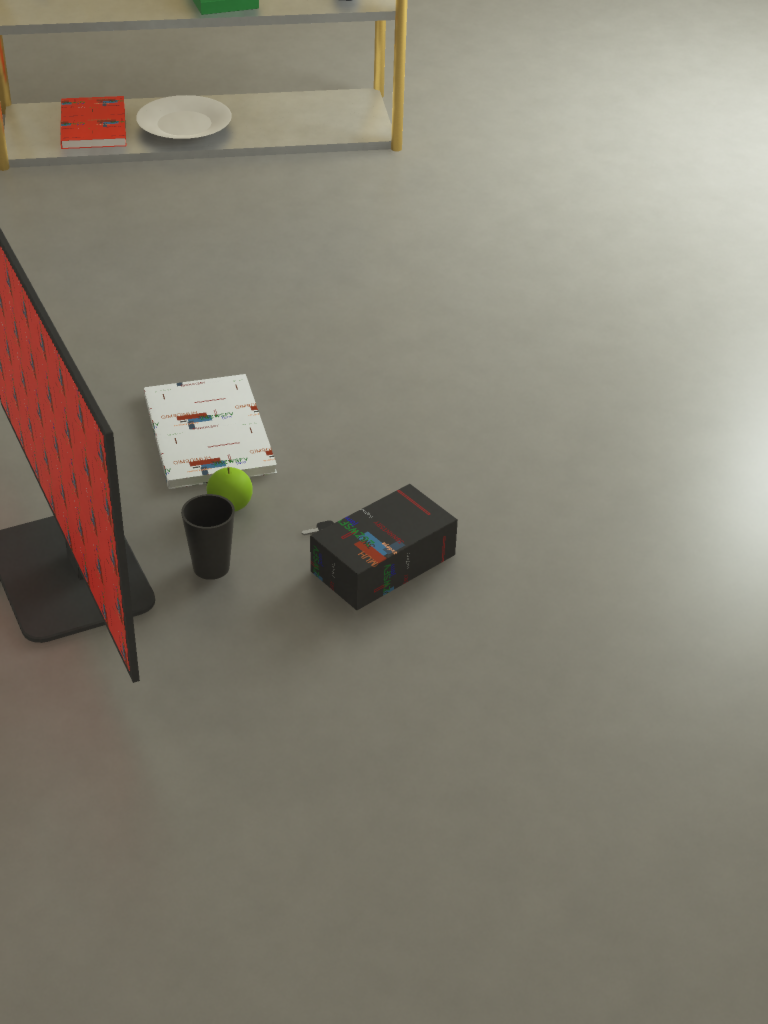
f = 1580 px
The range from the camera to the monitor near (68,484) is 1.83 m.
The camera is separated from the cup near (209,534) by 1.97 m.
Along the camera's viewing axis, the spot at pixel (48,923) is 1.63 m out.
